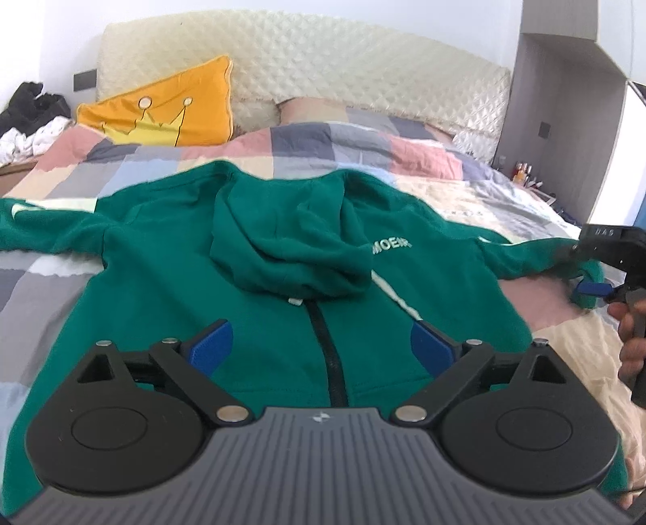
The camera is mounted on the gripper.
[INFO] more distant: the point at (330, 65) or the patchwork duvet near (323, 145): point at (330, 65)
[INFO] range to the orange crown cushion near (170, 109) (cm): 84.4
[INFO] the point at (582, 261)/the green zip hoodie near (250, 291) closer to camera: green zip hoodie near (250, 291)
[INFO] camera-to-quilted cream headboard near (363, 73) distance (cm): 103.1
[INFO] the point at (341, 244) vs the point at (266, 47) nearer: point at (341, 244)
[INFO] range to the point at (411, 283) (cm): 39.6
